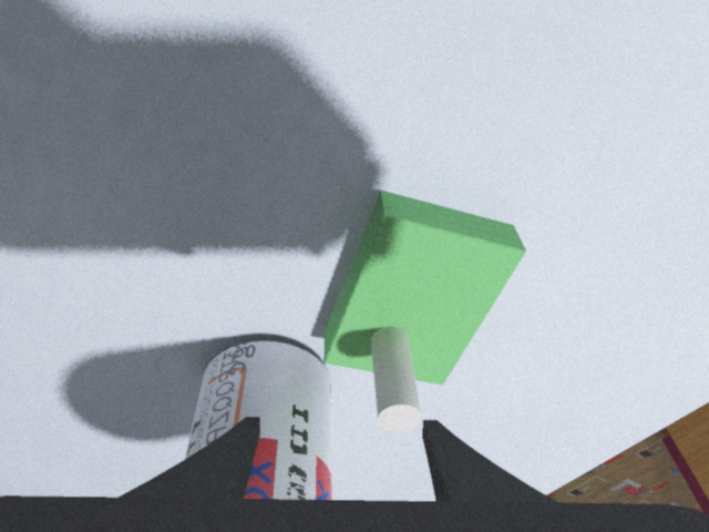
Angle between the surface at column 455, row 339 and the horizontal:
0°
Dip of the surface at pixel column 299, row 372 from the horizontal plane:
90°
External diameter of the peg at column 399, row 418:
1.4 cm
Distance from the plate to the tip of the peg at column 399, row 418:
3.4 cm
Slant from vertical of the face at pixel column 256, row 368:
0°
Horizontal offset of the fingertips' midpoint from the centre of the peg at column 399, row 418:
3.6 cm
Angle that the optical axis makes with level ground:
52°
